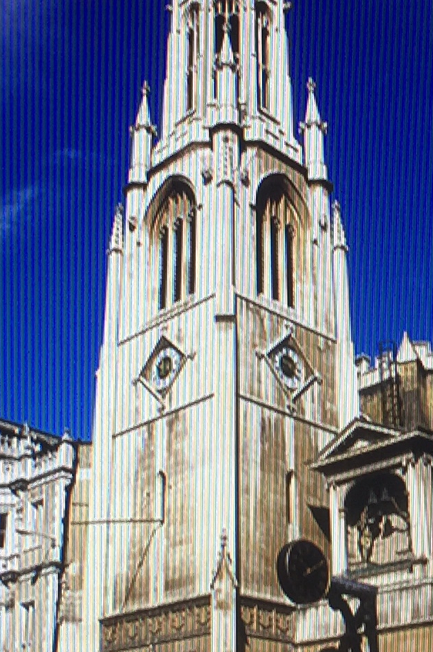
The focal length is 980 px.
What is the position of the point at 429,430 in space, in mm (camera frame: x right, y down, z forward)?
(7916, 3893, 35986)

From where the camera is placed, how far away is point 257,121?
50.4 meters

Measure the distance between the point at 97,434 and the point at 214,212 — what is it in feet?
38.6

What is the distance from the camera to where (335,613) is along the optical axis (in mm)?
36355

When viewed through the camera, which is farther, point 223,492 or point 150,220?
point 150,220

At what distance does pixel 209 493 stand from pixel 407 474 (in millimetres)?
8018

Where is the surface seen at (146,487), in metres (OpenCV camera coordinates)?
(-3.05, 7.07, 42.40)

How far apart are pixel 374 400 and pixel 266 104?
17176mm

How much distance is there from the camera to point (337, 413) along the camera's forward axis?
150ft

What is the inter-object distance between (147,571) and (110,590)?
7.85 feet

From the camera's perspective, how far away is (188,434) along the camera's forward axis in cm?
4151

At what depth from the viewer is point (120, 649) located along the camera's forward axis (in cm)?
3975

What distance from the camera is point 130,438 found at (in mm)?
44770

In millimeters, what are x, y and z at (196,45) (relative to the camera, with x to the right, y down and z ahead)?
(-1090, -15808, 56337)

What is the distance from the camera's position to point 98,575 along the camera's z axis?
4235 cm

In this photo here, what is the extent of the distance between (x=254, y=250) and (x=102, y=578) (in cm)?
1649

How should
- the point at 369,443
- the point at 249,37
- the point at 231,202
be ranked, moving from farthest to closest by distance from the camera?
the point at 249,37
the point at 231,202
the point at 369,443

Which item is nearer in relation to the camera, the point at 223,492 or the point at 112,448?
the point at 223,492

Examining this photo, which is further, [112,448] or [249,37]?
[249,37]

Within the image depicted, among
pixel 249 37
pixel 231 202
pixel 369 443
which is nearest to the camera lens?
pixel 369 443

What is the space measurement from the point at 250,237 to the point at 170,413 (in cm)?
920

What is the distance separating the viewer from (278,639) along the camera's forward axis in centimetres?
3723

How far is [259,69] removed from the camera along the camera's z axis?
5454cm
